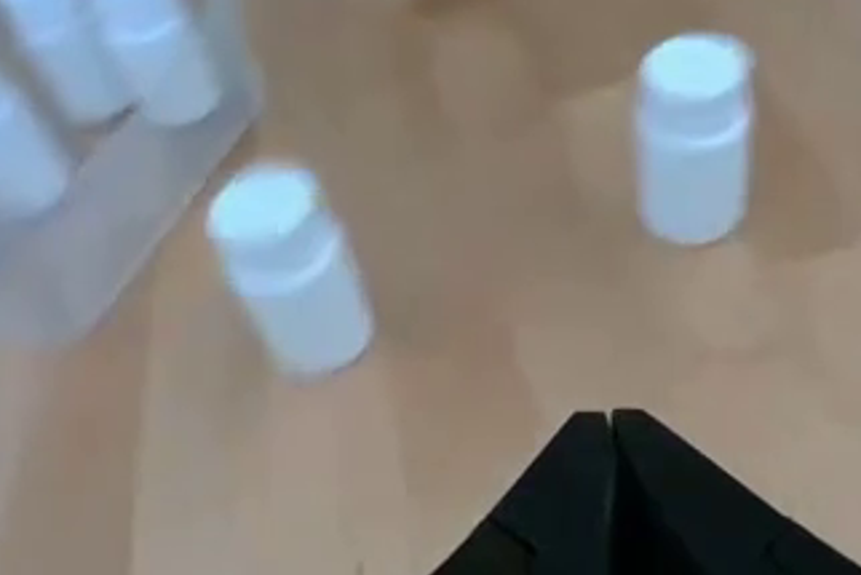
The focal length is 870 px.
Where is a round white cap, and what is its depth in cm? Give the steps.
Location: (696, 68)
Opposite edges: (640, 82), (750, 82)
Size in the image = 750 − 640 = 110 px
Actual size ≈ 3.7 cm
Distance = focal length × actual size ÷ size in the image = 870 × 3.7 ÷ 110 = 29.3 cm
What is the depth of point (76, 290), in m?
0.36
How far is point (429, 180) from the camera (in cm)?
38.4
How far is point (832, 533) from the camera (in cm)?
25.5
